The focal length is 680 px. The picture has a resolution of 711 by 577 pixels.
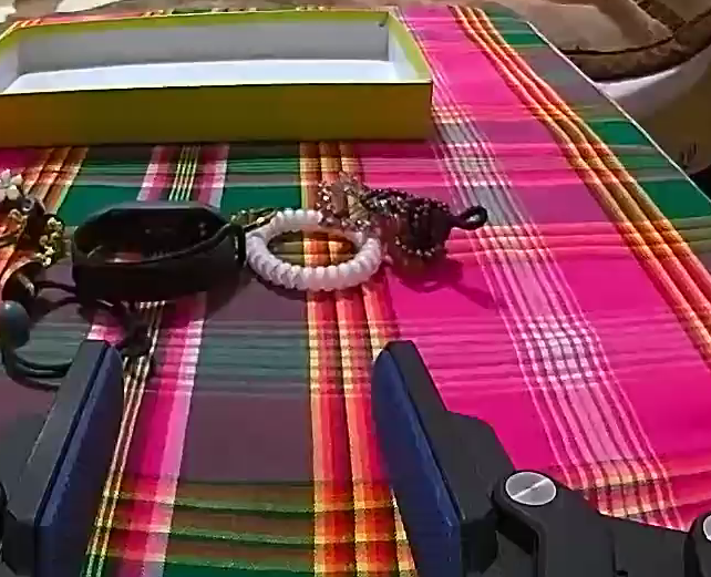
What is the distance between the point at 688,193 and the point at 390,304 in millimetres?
184

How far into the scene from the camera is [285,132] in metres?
0.350

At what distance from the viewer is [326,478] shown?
0.184 metres

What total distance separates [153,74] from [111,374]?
1.229ft

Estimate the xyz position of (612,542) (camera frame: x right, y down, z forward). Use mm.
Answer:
(32, 31, 75)

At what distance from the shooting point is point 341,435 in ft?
0.647

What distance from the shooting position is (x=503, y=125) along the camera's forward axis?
1.245 ft

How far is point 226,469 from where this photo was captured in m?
0.185

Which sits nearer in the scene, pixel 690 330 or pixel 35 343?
pixel 35 343

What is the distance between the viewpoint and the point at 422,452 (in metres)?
0.092

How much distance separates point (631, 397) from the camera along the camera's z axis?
21.3 centimetres

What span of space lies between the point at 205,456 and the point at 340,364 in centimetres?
5.6

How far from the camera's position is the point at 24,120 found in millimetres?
328

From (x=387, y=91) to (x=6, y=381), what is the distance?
0.234 meters

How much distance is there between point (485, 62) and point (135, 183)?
279 mm

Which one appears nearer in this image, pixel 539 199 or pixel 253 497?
pixel 253 497

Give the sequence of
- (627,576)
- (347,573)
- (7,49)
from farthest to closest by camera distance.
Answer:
1. (7,49)
2. (347,573)
3. (627,576)

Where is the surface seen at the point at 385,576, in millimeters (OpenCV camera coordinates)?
(10, 72, 160)

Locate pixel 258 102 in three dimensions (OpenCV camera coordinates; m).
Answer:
(-0.049, -0.095, 0.338)

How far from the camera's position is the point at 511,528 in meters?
0.081

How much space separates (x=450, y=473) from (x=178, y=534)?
104 millimetres

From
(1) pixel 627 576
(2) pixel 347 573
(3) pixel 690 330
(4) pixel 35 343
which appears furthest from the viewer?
(3) pixel 690 330

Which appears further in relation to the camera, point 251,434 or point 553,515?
point 251,434
